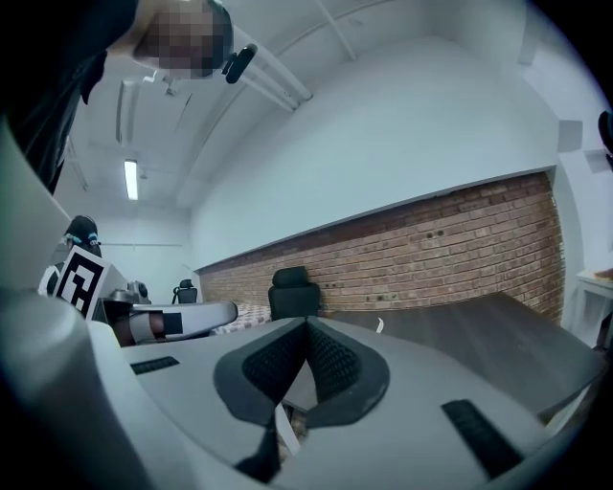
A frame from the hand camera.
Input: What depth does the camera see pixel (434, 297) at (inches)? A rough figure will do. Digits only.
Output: 26
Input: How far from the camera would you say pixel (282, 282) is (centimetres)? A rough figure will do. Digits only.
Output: 117
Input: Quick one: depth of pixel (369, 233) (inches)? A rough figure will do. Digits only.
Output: 36
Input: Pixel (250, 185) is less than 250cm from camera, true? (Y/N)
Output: Y
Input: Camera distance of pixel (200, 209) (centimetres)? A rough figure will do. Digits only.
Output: 249
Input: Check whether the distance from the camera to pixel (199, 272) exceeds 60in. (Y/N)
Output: Y
